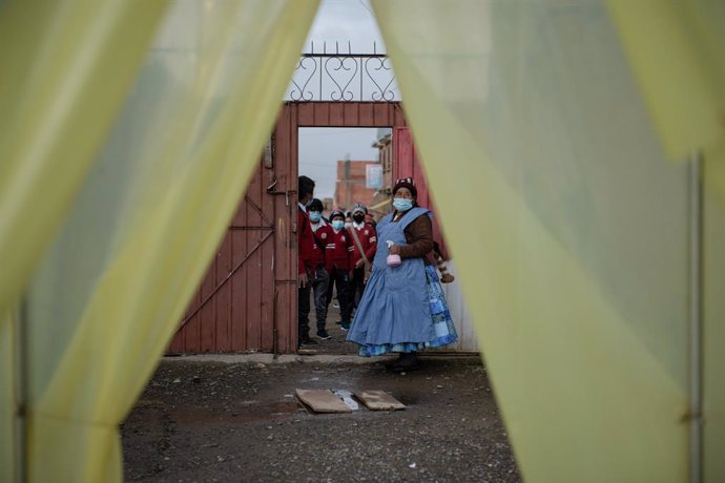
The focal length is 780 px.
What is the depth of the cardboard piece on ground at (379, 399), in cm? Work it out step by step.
Endpoints: (353, 393), (406, 407)
True size ≈ 42.6 cm
Apparent size = √((406 − 353)² + (407 − 393)²) = 55 px
Distance = focal length × true size ÷ apparent size = 780 × 42.6 ÷ 55 = 604.1 cm
